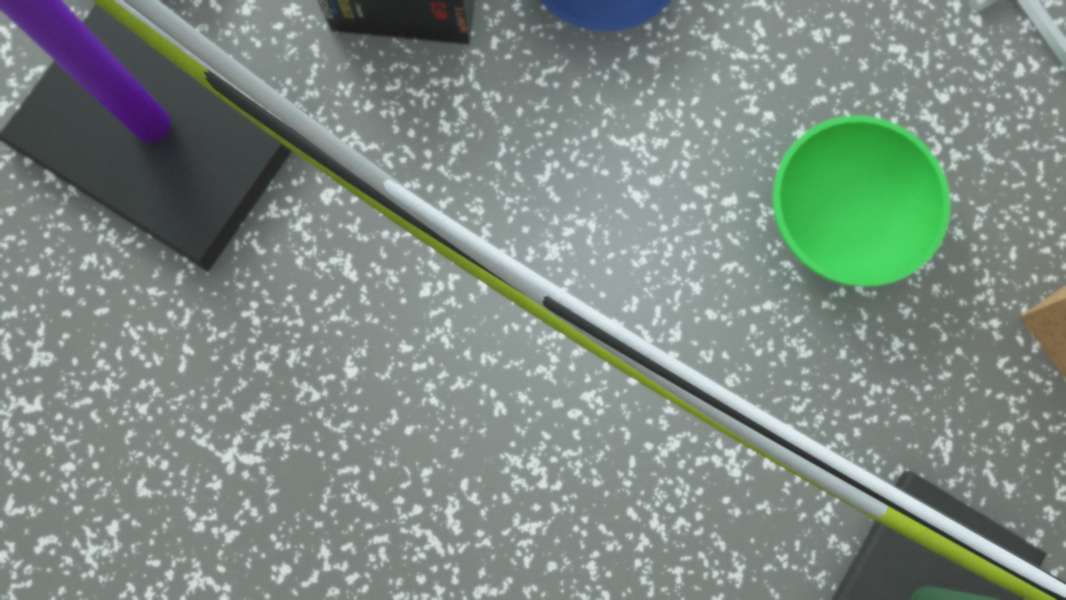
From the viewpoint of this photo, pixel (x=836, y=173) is 54.4 centimeters away.
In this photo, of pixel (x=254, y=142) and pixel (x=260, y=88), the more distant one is pixel (x=254, y=142).
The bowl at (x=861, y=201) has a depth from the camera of 54.1 centimeters.
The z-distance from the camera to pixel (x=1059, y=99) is 55.5 centimeters.
